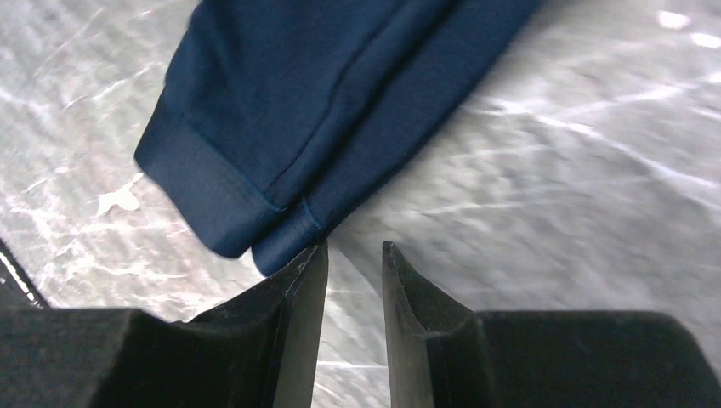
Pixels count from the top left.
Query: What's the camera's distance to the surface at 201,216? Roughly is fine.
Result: Roughly 0.15 m.
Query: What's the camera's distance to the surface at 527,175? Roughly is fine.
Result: Roughly 0.13 m.
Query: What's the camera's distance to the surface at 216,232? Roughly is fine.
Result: Roughly 0.15 m.
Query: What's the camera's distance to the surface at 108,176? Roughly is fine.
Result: Roughly 0.20 m.
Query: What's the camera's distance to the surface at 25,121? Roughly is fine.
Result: Roughly 0.21 m.
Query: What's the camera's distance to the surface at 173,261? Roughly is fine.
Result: Roughly 0.20 m.
